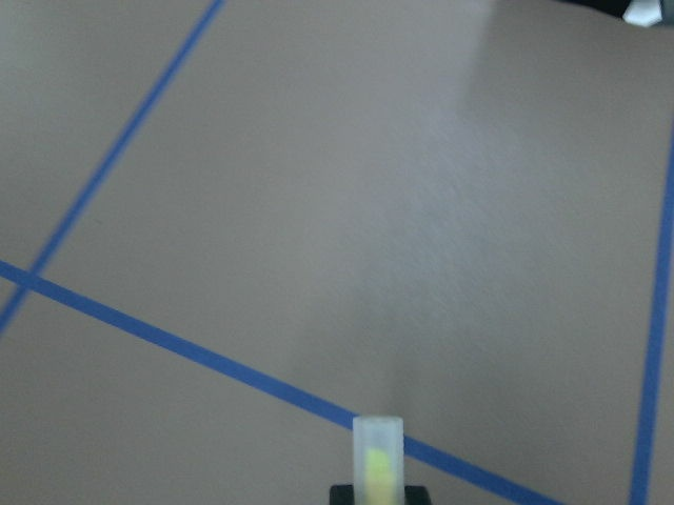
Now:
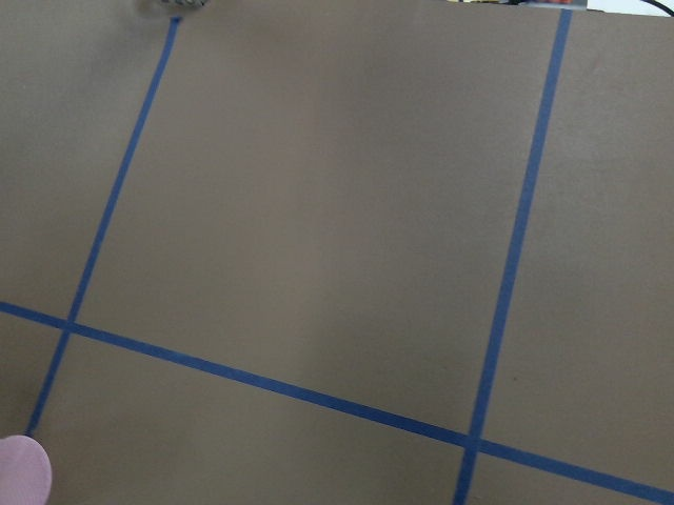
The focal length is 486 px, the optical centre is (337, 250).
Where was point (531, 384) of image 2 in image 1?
[146, 246]
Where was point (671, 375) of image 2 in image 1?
[283, 257]
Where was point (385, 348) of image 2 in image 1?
[18, 194]
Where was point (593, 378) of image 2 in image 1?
[209, 249]
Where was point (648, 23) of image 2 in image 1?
out of view
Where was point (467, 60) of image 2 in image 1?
out of view
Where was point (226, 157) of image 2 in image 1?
out of view
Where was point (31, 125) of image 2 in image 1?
out of view
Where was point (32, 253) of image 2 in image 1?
out of view
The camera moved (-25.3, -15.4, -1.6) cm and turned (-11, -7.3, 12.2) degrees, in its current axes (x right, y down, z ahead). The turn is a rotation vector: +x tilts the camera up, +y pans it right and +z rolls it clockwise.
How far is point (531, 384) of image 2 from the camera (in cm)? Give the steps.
Same point in image 1: (146, 246)
Lens distortion: small
Without the rotation = (146, 246) rotated by (11, 7.3, -12.2) degrees = (206, 187)
Disparity in x = 206 − 531 = -325 px
Pixels from centre = 206 − 337 = -131 px
Depth = (focal length × move right − pixels from centre × move ahead) ÷ disparity = (486 × (-25.3) − (-131) × (-1.6)) ÷ (-325) = (-12295.8 − 209.6) ÷ (-325) = -12505.4 ÷ (-325) = 38.5 cm
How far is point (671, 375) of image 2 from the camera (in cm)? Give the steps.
Same point in image 1: (283, 257)
Lens distortion: small
Without the rotation = (283, 257) rotated by (11, 7.3, -12.2) degrees = (337, 168)
Disparity in x = 337 − 671 = -334 px
Pixels from centre = 337 − 337 = 0 px
Depth = (focal length × move right − pixels from centre × move ahead) ÷ disparity = (486 × (-25.3) − 0 × (-1.6)) ÷ (-334) = (-12295.8 − 0) ÷ (-334) = -12295.8 ÷ (-334) = 36.8 cm
